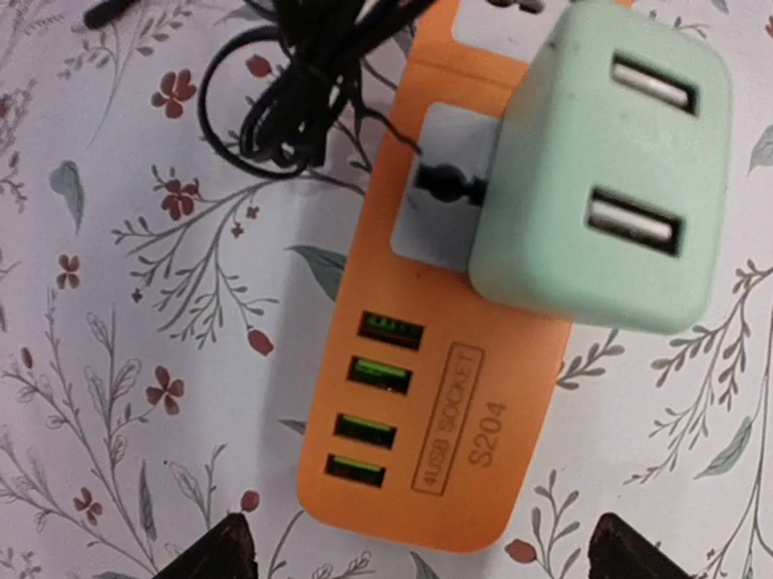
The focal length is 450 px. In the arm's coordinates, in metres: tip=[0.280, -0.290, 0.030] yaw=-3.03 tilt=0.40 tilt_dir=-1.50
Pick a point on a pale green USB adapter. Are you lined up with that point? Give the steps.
Pale green USB adapter: at (599, 231)
Going straight down, the gripper lands at: (422, 544)
Gap right in the picture ≈ 0.017 m
Gap up in the picture ≈ 0.063 m
Picture right, in the arm's axes = (cos(yaw), sin(yaw)) = (cos(-3.03), sin(-3.03)) = (-0.994, -0.111)
Picture up, in the arm's axes = (-sin(yaw), cos(yaw)) = (0.111, -0.994)
Move = gap right × picture right + gap up × picture up = 0.017 × (-0.994, -0.111) + 0.063 × (0.111, -0.994) = (-0.010, -0.065) m
Target = tip + move = (0.280, -0.290) + (-0.010, -0.065) = (0.270, -0.355) m
Distance to move = √((-0.010)² + (-0.065)²) = 0.066 m
Lined up (within 0.02 m)? 0.066 ≥ 0.02, so no
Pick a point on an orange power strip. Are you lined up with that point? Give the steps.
Orange power strip: at (434, 387)
Going straight down, the gripper lands at: (422, 544)
Gap right in the picture ≈ 0.002 m
Gap up in the picture ≈ 0.038 m
Picture right, in the arm's axes = (cos(yaw), sin(yaw)) = (cos(-3.03), sin(-3.03)) = (-0.994, -0.111)
Picture up, in the arm's axes = (-sin(yaw), cos(yaw)) = (0.111, -0.994)
Move = gap right × picture right + gap up × picture up = 0.002 × (-0.994, -0.111) + 0.038 × (0.111, -0.994) = (0.002, -0.038) m
Target = tip + move = (0.280, -0.290) + (0.002, -0.038) = (0.282, -0.328) m
Distance to move = √(0.002² + (-0.038)²) = 0.038 m
Lined up (within 0.02 m)? 0.038 ≥ 0.02, so no
